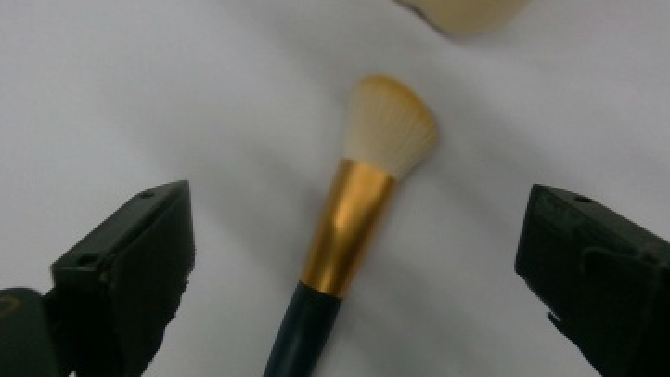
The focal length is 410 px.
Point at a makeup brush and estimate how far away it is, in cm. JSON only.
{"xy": [390, 138], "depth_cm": 13.5}
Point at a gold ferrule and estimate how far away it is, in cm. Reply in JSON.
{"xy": [362, 184], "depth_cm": 13.9}
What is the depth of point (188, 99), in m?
0.16
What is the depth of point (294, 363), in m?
0.13
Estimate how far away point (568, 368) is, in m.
0.15
